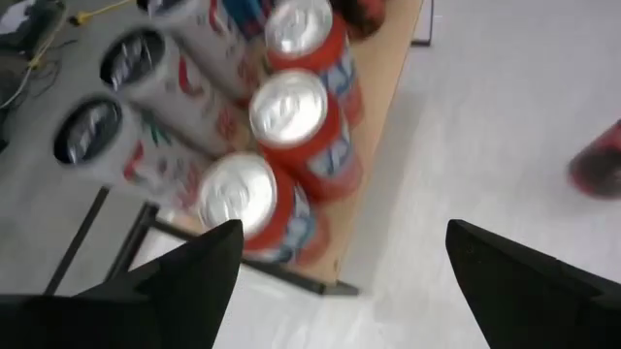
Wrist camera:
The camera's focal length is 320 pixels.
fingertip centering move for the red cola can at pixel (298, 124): left 0.8 inches, up 0.7 inches
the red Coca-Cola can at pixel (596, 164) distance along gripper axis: 8.4 inches
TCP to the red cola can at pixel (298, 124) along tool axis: 4.1 inches
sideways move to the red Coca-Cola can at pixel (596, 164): right 11.2 inches
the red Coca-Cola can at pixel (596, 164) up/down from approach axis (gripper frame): down 1.7 inches
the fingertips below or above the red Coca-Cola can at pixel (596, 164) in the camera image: below
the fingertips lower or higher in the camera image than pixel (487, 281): higher
